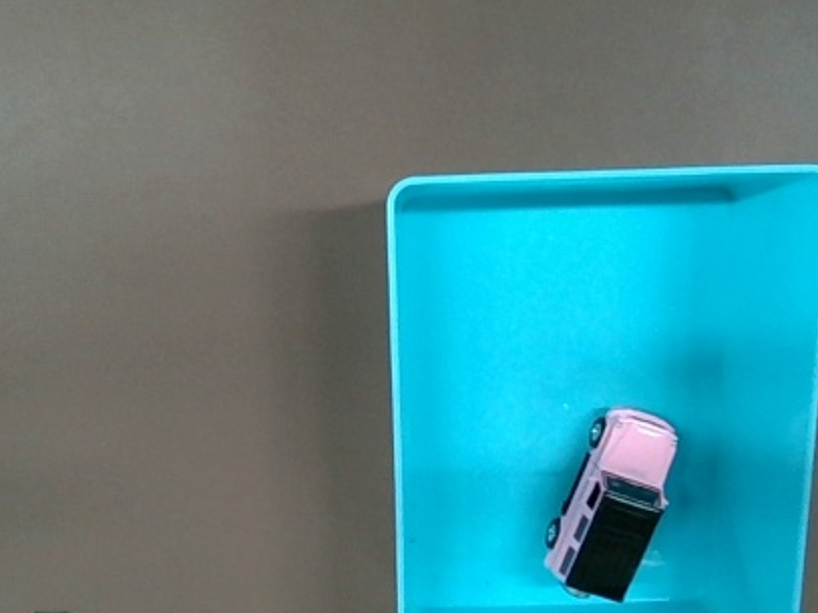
Quick one: the pink jeep toy narrower than 1 inch? Yes or no?
no
With respect to the picture, does the turquoise bin @ [557, 298] head down or up to reach the pink jeep toy?
down
